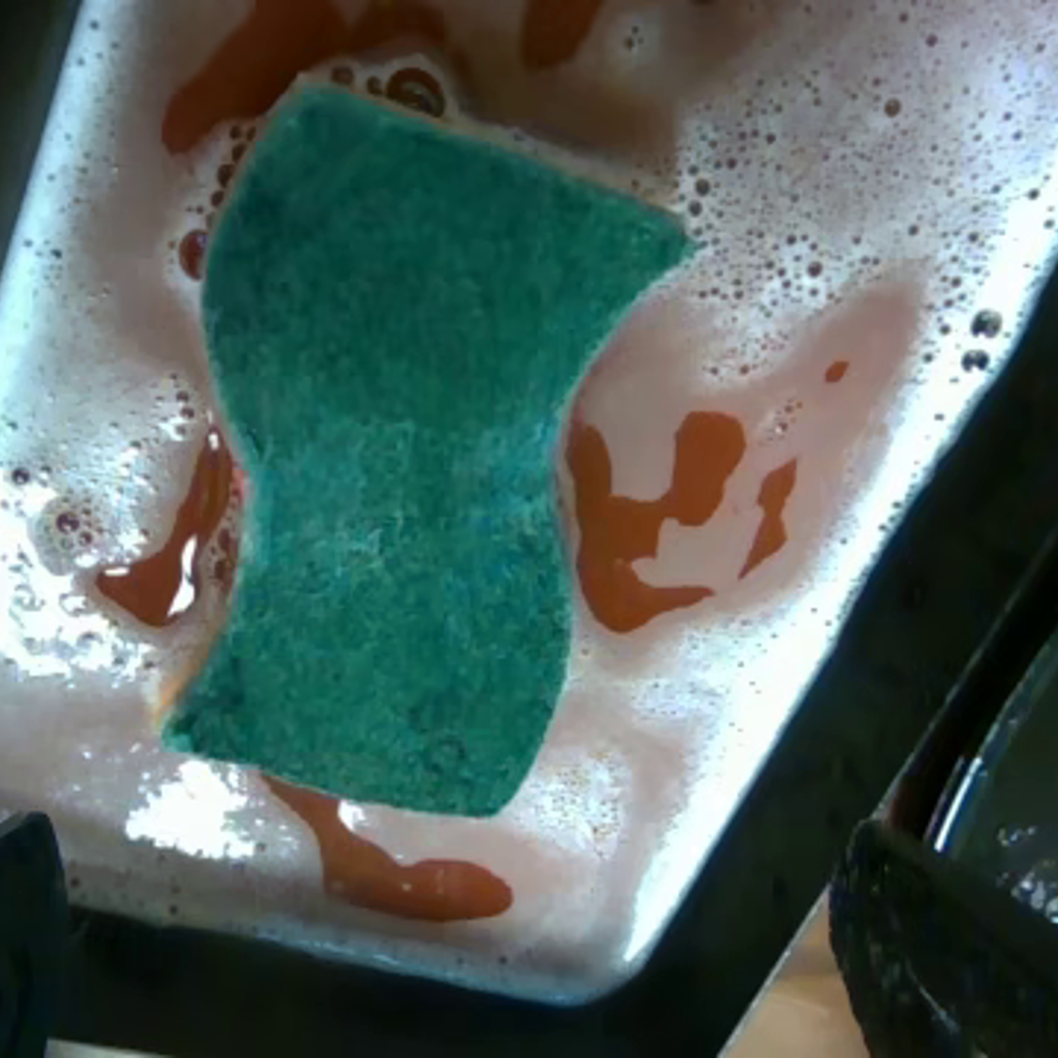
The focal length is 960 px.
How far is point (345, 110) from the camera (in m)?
0.141
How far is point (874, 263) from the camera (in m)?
0.178
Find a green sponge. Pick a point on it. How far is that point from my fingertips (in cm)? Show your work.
Where the fingertips would meet: pixel (442, 868), depth ~ 9.5 cm
Green sponge: pixel (427, 277), depth ~ 14.8 cm
Ahead = object depth - fingertip depth = 14.8 - 9.5 = 5.3 cm
Right of the fingertips ~ -0.3 cm
Down from the fingertips ~ -7.3 cm
Total distance = sqrt(ahead**2 + right**2 + down**2) = sqrt(5.3**2 + (-0.3)**2 + (-7.3)**2) = 9.0 cm
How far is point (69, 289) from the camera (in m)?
0.158
